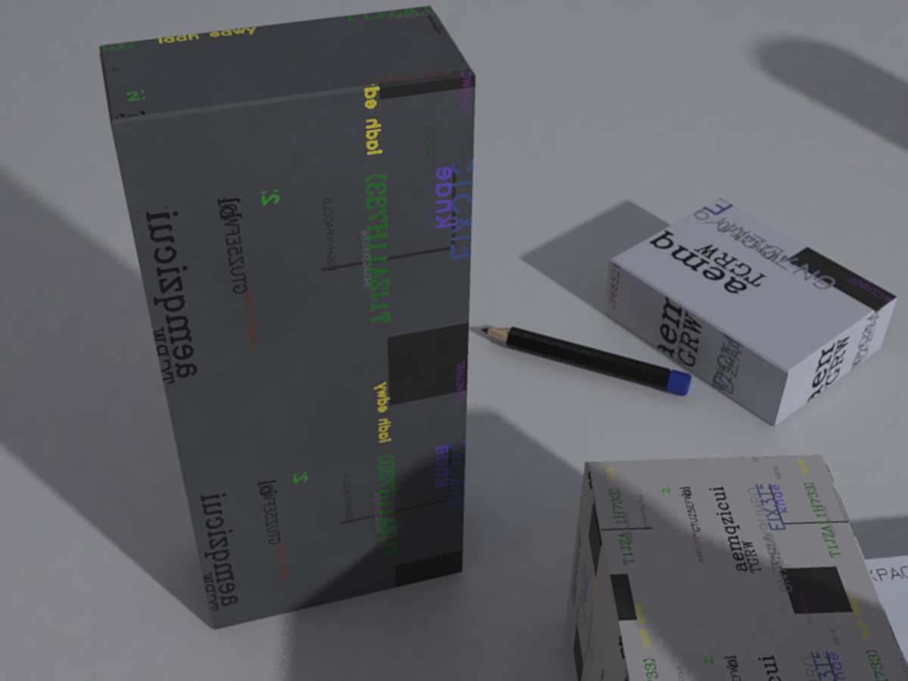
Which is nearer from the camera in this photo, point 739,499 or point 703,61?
point 739,499

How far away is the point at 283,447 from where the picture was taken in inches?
13.02

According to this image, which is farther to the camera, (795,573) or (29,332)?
(29,332)

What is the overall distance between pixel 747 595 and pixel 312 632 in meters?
0.145

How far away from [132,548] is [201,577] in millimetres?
28

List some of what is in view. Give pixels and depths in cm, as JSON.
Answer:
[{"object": "box", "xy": [747, 308], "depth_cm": 45.5}]

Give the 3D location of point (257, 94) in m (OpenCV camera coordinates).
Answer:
(-0.044, -0.055, 0.262)

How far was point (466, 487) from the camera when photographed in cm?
42.1

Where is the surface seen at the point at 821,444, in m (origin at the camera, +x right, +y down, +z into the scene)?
(0.137, 0.039, 0.440)

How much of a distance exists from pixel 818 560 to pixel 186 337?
6.77 inches

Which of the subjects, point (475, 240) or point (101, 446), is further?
point (475, 240)

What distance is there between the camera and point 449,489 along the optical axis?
36.3cm

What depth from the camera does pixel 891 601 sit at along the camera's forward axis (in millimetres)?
352

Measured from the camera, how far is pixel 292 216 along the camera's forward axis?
0.926ft

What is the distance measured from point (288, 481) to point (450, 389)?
0.054m

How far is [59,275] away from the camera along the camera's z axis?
511mm

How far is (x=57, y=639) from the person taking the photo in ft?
1.218

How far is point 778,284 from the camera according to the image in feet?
1.530
